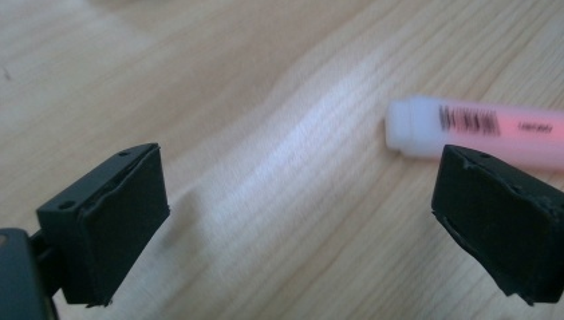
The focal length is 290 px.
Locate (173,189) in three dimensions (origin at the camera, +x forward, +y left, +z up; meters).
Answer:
(0.112, 0.042, -0.011)

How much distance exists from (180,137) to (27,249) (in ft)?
0.232

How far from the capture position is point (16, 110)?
0.123m

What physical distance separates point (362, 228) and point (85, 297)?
87 millimetres

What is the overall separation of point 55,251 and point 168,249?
47 millimetres

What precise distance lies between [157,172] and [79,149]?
55mm

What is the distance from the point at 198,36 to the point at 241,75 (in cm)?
3.2

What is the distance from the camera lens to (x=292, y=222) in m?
0.109

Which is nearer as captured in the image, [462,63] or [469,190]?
[469,190]

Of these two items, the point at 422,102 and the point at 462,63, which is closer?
the point at 422,102

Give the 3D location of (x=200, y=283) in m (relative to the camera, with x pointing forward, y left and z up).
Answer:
(0.100, 0.028, -0.042)

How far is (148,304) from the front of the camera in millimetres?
96

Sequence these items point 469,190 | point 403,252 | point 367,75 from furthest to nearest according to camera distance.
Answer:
point 367,75, point 403,252, point 469,190

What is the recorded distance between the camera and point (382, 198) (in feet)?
0.374

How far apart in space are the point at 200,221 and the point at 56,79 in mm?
95

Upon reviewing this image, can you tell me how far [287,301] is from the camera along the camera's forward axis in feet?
0.323

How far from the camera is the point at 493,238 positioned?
0.233 ft

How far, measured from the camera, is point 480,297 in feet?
0.333

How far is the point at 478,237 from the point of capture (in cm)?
7.6

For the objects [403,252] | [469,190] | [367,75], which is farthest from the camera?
[367,75]

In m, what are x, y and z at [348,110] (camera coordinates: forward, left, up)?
(0.129, -0.030, 0.022)

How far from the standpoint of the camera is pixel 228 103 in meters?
0.128

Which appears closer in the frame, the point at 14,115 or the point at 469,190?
the point at 469,190
